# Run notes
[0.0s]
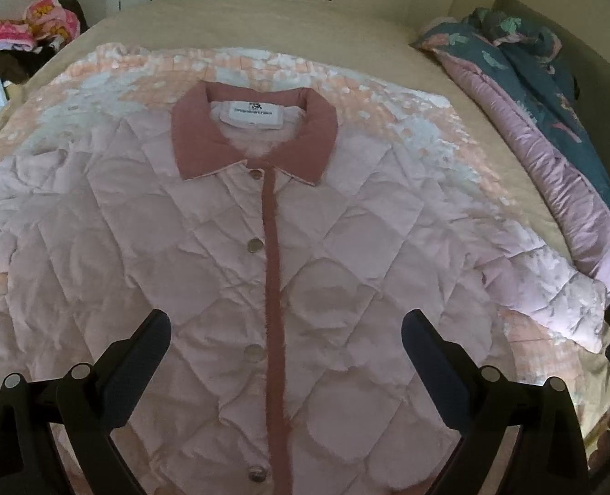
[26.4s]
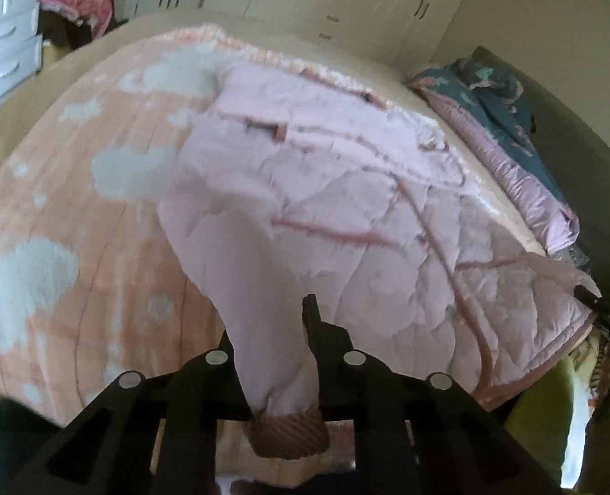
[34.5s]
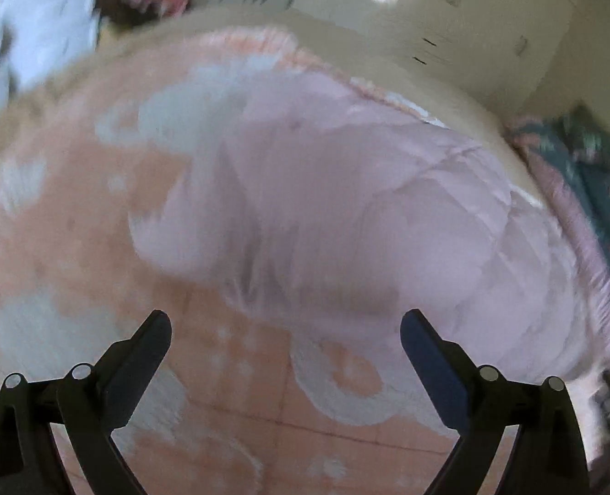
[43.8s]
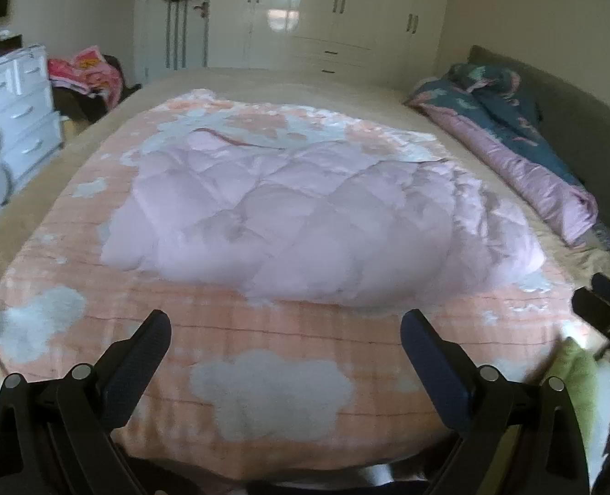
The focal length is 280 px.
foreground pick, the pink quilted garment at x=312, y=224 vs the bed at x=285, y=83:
pink quilted garment
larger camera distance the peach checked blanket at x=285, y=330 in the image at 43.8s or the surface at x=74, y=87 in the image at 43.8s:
surface at x=74, y=87 in the image at 43.8s
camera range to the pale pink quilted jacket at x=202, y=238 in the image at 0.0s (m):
0.249
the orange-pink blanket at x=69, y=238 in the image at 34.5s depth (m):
0.152
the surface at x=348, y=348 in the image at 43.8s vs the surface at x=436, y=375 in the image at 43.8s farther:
surface at x=348, y=348 in the image at 43.8s
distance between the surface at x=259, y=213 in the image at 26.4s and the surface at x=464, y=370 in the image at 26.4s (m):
0.245
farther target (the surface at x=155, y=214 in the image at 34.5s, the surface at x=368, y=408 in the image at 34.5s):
surface at x=155, y=214 in the image at 34.5s
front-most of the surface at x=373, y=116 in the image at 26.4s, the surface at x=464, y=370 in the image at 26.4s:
surface at x=464, y=370 in the image at 26.4s
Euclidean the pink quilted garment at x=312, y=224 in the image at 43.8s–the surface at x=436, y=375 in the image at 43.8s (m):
0.194
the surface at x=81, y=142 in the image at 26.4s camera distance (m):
0.235
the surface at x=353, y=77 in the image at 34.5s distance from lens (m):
0.486
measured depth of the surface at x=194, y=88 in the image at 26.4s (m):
0.405
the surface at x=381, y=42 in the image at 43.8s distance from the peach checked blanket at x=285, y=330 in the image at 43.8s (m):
2.987
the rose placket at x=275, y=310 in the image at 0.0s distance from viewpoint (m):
0.229
